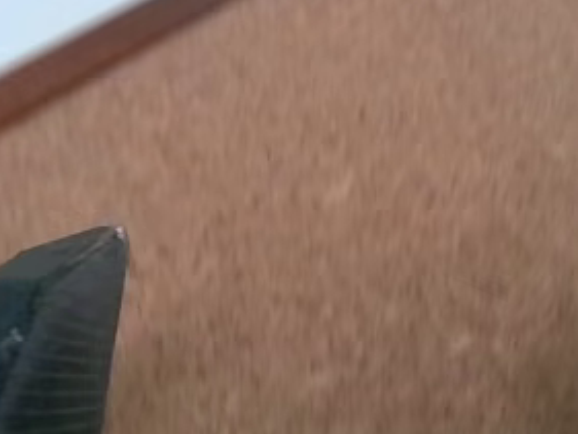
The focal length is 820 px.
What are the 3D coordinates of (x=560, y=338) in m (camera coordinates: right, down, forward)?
(0.043, 0.019, 0.130)

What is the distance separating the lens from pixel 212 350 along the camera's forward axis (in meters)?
0.133

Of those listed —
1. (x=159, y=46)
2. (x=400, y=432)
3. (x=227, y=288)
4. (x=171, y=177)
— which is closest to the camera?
(x=400, y=432)

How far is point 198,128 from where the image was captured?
174mm

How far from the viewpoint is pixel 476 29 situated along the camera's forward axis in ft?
0.640

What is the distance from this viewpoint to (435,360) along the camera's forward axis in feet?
0.421

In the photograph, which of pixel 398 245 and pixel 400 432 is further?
pixel 398 245

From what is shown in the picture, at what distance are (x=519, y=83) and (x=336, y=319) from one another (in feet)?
0.250

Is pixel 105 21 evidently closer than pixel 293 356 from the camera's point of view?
No

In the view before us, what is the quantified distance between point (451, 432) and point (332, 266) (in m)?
0.037

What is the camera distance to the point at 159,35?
0.200 metres

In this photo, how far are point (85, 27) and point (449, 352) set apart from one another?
12.7cm

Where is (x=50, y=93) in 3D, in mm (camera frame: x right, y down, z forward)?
(-54, -28, 186)

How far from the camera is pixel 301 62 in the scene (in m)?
0.190

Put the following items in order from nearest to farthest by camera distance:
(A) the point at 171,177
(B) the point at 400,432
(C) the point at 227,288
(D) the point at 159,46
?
(B) the point at 400,432 < (C) the point at 227,288 < (A) the point at 171,177 < (D) the point at 159,46

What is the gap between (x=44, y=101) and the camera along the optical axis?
18.5cm

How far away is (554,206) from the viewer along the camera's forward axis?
0.151m

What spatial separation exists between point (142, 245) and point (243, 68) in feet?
0.188

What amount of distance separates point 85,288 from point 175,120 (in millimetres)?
89

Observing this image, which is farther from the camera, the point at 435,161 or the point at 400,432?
the point at 435,161

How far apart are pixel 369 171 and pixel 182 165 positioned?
3.8cm

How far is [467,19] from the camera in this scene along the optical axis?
0.198 metres

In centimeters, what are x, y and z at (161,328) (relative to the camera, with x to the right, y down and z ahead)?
(-2.1, 1.8, 13.7)
